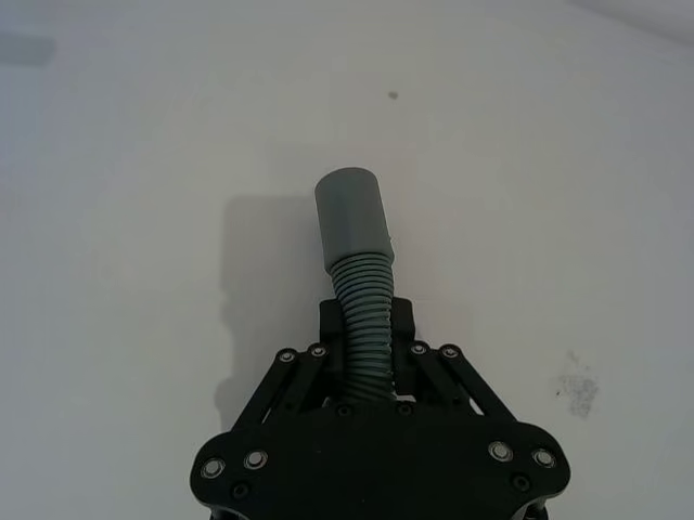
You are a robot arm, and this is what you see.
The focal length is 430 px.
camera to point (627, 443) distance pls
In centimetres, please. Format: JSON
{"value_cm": 15.0}
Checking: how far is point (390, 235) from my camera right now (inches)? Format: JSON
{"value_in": 7.6}
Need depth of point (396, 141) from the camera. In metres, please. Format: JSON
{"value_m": 0.226}
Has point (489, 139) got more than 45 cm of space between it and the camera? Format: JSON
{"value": false}
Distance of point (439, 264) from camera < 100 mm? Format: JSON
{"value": false}
